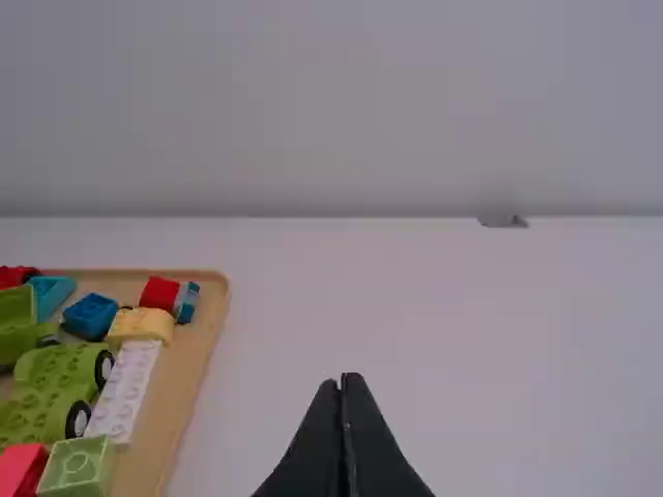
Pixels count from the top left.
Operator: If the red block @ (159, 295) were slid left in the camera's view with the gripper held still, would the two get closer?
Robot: no
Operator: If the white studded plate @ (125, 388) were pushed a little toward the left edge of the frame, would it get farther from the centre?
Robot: yes
